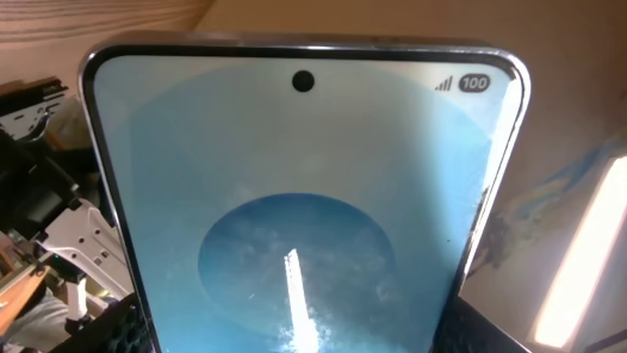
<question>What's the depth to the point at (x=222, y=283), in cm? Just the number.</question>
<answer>8.1</answer>
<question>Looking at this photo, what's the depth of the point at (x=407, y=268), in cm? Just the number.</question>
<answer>8.0</answer>
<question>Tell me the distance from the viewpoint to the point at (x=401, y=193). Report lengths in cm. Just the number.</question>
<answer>7.1</answer>
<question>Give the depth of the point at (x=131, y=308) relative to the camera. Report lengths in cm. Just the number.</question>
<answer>8.6</answer>
